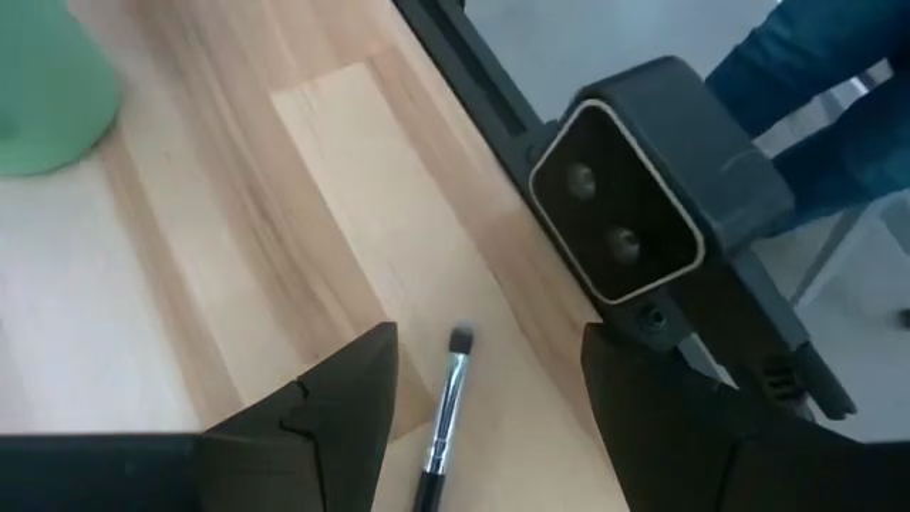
To keep the green cup from colliding with the silver ferrule, which sideways direction in the image should it not be moved, right or left?
Right.
Split the photo with one vertical cut so the green cup and the silver ferrule land in different parts: is the silver ferrule in the right or left part?
Right.
